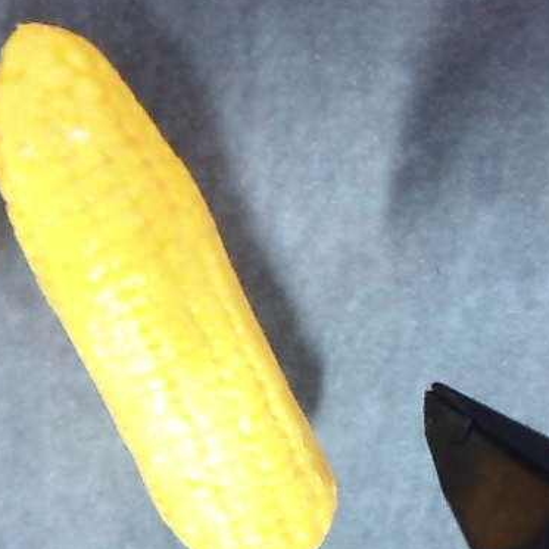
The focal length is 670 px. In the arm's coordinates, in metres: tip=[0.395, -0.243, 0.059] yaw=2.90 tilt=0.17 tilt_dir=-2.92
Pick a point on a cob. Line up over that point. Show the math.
Cob: at (153, 362)
Going straight down, the gripper lands at: (199, 400)
Offset right in the image ≈ -0.009 m
Offset up in the image ≈ 0.008 m
Image right, in the arm's axes = (cos(yaw), sin(yaw)) = (cos(2.90), sin(2.90)) = (-0.971, 0.239)
Image up, in the arm's axes = (-sin(yaw), cos(yaw)) = (-0.239, -0.971)
Move = offset right × image right + offset up × image up = -0.009 × (-0.971, 0.239) + 0.008 × (-0.239, -0.971) = (0.007, -0.010) m
Goal = tip + move = (0.395, -0.243) + (0.007, -0.010) = (0.402, -0.253) m
Distance to move = √(0.007² + (-0.010)²) = 0.012 m
Lined up already (within 0.02 m)? 0.012 < 0.02, so yes
